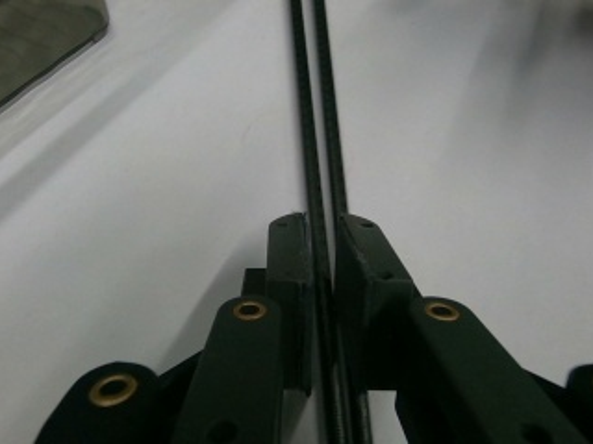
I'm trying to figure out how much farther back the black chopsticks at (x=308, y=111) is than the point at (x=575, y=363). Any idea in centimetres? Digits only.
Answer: 3.7
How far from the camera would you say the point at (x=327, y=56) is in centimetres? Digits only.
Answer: 17.1
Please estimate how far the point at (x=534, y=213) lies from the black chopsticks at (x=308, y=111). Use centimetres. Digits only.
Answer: 8.8
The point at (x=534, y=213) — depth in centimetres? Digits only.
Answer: 14.2
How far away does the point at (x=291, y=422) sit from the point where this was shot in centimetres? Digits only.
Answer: 8.1
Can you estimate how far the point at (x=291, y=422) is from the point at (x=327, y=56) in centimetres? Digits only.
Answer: 14.4
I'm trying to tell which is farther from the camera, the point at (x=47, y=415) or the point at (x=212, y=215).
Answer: point at (x=212, y=215)
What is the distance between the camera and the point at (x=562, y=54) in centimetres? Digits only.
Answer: 19.9
